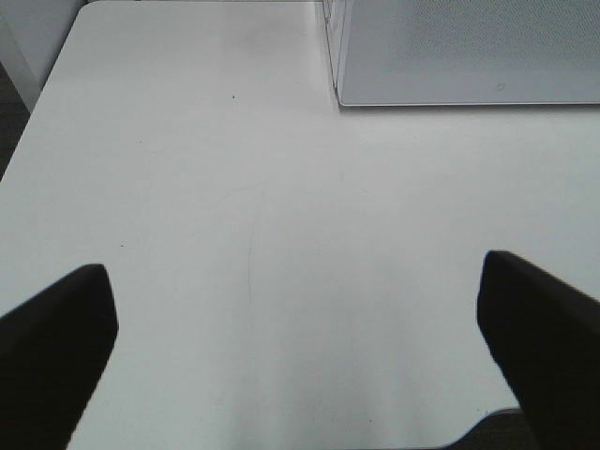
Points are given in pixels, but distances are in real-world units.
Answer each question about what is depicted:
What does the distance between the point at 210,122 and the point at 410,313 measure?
1.017ft

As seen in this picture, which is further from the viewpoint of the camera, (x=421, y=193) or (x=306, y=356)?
(x=421, y=193)

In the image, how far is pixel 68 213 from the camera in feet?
1.483

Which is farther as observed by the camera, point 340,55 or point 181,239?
point 340,55

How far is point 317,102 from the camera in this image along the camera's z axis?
566 mm

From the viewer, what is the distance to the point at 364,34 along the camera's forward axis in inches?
18.08

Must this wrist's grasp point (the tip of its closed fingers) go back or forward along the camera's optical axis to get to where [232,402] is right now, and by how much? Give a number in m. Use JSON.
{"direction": "forward", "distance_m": 0.223}

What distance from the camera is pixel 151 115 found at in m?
0.544

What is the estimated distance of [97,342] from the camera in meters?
0.112

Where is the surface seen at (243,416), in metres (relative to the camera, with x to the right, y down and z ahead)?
(-0.040, 0.154, 0.338)

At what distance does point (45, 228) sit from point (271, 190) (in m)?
0.217

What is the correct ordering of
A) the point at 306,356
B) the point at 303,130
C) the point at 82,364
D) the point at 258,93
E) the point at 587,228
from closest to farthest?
the point at 82,364 → the point at 306,356 → the point at 587,228 → the point at 303,130 → the point at 258,93

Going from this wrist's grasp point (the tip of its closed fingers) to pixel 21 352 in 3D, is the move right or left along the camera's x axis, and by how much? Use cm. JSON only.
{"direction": "left", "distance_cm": 4.9}

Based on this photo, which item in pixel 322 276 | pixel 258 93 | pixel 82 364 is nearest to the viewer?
pixel 82 364

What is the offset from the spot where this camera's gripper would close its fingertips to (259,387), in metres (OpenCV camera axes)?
(-0.029, 0.106, 0.230)

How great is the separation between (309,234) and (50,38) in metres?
0.441

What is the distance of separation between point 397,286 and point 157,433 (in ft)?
0.728

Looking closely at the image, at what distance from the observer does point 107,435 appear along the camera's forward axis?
0.329m

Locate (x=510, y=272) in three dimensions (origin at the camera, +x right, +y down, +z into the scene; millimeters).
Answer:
(49, 16, 108)

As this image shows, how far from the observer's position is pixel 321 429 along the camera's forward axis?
33.4 centimetres

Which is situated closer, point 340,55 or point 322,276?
point 322,276

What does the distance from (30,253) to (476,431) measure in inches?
15.70

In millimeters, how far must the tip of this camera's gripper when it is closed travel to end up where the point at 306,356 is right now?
261

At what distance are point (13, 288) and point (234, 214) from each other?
0.654 feet

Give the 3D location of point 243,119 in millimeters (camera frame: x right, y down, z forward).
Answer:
(-65, -100, 543)

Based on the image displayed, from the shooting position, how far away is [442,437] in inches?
13.09

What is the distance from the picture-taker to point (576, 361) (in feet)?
0.282
